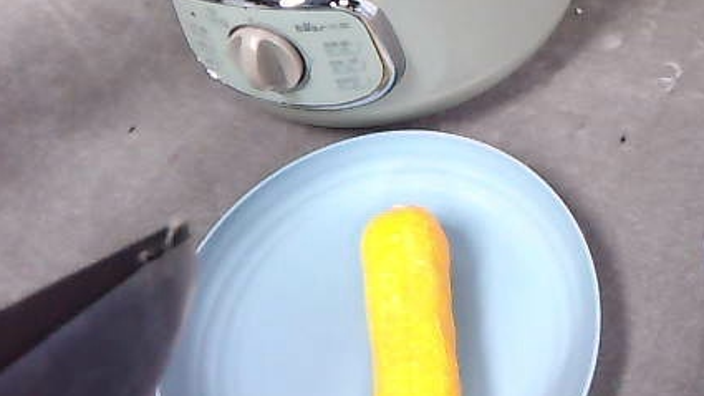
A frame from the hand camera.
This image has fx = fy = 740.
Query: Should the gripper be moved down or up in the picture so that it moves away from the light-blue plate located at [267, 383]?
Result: up
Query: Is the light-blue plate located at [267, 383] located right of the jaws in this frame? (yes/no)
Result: no
